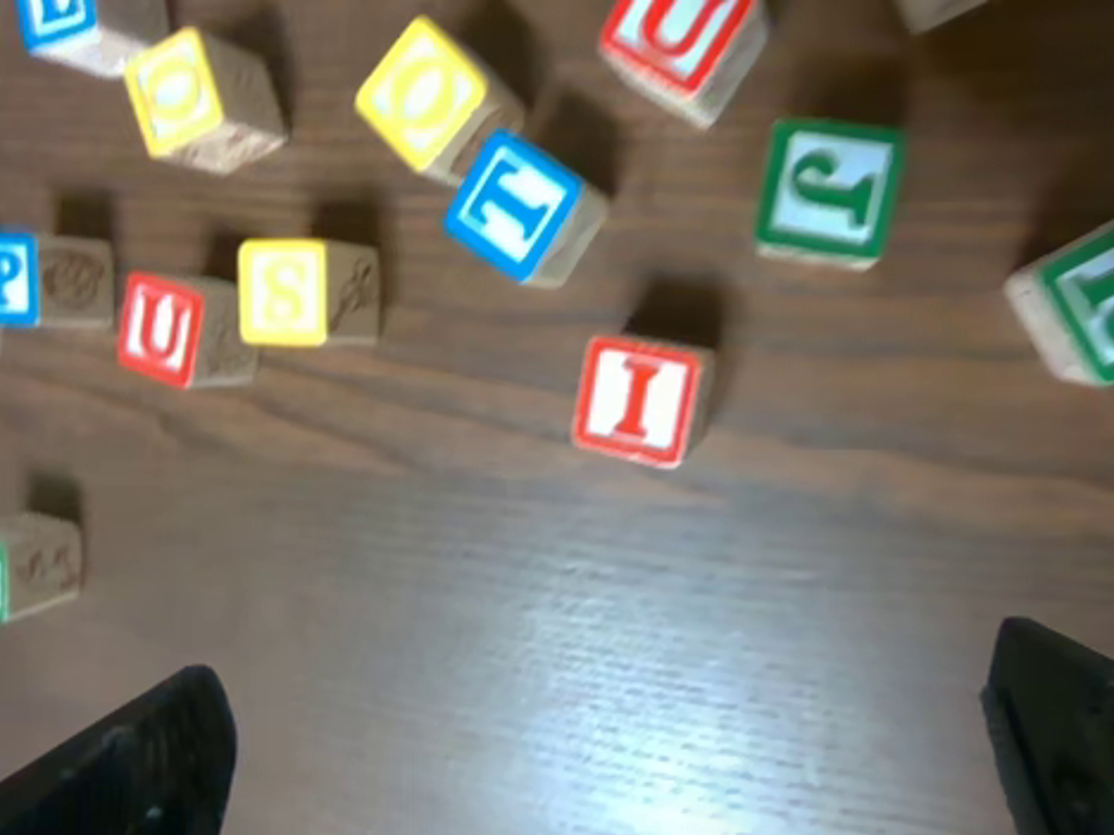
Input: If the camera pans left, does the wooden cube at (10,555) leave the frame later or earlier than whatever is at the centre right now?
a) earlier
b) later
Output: b)
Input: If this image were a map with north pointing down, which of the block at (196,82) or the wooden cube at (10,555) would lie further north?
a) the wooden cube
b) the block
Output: a)
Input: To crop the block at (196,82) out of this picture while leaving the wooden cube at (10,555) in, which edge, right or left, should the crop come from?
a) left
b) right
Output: b)
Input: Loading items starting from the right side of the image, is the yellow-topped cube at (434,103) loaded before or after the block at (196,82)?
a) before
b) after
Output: a)
